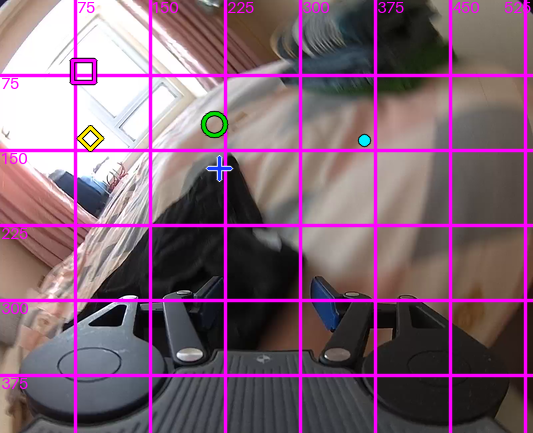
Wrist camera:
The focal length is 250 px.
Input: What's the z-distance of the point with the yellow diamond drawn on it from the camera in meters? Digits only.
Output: 2.153
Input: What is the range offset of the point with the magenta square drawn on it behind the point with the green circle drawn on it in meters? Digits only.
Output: 1.213
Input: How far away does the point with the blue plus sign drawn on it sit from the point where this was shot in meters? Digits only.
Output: 0.382
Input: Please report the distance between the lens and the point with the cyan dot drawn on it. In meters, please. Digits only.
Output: 0.250
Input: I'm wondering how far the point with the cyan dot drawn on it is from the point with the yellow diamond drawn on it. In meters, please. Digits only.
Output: 2.969
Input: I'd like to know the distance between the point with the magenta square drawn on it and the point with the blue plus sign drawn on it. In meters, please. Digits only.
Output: 2.931
